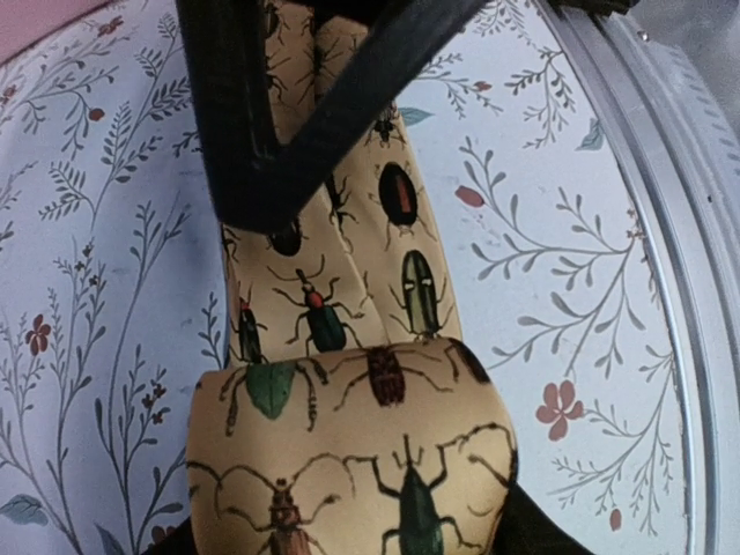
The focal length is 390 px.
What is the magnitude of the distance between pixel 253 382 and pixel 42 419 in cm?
10.2

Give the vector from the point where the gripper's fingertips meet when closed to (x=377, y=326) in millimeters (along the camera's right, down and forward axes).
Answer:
(3, -37, 14)

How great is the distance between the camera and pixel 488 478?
2.39 inches

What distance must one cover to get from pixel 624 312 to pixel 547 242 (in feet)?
0.13

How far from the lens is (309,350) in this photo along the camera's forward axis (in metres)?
0.10

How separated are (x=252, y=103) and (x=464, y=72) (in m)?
0.13

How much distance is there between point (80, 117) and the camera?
14.3 centimetres

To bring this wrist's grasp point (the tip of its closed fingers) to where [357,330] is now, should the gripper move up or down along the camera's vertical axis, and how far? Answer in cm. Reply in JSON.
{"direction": "up", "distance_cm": 3.6}

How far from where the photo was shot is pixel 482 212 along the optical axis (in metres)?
0.14

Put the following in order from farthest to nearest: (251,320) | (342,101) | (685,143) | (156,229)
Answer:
(685,143) > (156,229) > (251,320) > (342,101)

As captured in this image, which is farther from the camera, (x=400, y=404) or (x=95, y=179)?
(x=95, y=179)

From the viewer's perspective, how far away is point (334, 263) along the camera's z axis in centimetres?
11.6

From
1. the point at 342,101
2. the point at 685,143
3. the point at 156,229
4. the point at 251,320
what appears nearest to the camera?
the point at 342,101

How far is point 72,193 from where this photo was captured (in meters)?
0.13

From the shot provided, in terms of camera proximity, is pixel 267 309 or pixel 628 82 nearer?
pixel 267 309

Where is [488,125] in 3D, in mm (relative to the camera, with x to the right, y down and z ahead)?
(50, -60, 149)

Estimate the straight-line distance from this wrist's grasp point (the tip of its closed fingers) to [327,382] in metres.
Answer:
0.04

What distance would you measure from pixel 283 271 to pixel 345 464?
0.211 feet

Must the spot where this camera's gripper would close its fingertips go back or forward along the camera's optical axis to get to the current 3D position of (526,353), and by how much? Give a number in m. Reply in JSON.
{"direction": "forward", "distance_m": 0.025}

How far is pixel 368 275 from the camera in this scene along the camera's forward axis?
0.12 m

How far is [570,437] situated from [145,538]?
14.1 cm

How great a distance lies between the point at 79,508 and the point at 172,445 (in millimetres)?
47

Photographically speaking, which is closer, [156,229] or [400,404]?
[400,404]

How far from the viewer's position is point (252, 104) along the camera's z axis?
0.214 feet

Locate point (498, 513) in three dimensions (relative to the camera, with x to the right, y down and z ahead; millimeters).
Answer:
(25, 46, 62)

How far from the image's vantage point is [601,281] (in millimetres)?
129

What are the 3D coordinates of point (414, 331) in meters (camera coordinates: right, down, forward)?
(0.014, 0.017, 0.114)
